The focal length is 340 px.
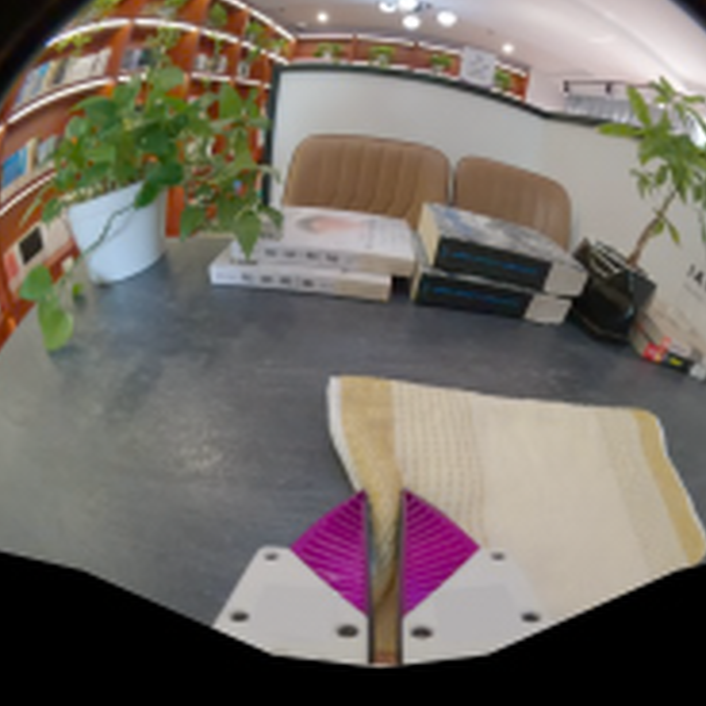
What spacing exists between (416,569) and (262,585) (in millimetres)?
48

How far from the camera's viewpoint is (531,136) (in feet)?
3.478

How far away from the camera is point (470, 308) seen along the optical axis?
37.4 centimetres

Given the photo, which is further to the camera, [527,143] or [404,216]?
[527,143]

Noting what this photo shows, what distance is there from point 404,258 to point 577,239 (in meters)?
0.930

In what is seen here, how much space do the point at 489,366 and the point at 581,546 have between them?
0.630 feet

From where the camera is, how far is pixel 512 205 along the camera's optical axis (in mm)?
827

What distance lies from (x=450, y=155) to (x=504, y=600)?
1459 mm

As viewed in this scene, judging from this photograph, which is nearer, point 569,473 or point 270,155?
point 569,473

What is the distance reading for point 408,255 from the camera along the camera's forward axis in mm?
365

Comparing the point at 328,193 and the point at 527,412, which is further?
the point at 328,193

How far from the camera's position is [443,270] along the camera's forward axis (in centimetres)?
35.2

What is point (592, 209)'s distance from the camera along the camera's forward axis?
0.806 metres

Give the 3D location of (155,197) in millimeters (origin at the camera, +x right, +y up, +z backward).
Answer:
(-253, 196, -333)

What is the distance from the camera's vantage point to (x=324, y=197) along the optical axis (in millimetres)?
792

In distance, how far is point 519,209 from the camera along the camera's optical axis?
0.832 m

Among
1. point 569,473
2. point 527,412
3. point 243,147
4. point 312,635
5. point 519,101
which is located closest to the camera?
point 312,635

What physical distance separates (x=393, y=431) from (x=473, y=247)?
22.9cm

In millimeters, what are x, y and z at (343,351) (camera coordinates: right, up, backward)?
(-9, 2, -304)

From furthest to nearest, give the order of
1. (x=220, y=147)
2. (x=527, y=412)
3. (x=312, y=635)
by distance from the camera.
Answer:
1. (x=220, y=147)
2. (x=527, y=412)
3. (x=312, y=635)

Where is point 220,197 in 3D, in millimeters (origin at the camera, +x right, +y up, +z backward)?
(-166, 190, -358)

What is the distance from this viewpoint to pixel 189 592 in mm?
135

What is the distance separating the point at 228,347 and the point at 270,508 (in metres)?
0.160
